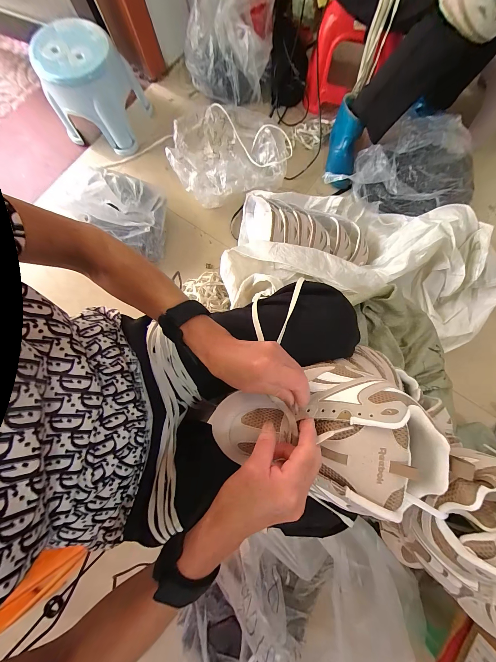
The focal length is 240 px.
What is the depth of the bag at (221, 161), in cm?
82.7
